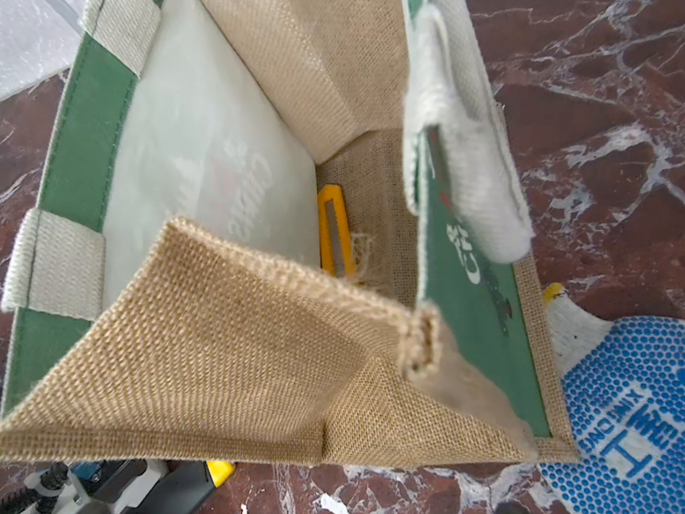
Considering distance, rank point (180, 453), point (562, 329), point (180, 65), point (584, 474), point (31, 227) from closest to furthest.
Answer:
point (31, 227) < point (180, 453) < point (180, 65) < point (584, 474) < point (562, 329)

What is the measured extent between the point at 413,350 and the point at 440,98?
0.181 feet

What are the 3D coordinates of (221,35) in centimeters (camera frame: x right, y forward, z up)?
(-7.7, 27.4, 12.9)

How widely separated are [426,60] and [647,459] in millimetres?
257

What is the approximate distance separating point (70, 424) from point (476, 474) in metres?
0.243

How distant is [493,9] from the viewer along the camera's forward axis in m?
0.416

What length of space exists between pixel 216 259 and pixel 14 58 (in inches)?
30.08

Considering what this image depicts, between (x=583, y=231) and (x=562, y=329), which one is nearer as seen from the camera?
(x=562, y=329)

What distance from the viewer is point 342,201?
14.97 inches

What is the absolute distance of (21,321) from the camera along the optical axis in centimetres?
14.9

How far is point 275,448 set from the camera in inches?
10.28

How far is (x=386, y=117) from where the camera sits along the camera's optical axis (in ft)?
1.020

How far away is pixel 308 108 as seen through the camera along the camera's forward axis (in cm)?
31.2

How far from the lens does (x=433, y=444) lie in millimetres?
271

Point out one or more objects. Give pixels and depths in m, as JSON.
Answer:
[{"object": "yellow knife", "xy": [334, 240], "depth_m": 0.367}, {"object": "pouch", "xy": [228, 350], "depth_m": 0.165}]

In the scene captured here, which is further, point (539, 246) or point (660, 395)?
point (539, 246)

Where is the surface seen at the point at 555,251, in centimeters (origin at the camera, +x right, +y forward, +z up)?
(14.6, 32.5, 0.3)

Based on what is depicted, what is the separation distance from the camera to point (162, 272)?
13.2 cm
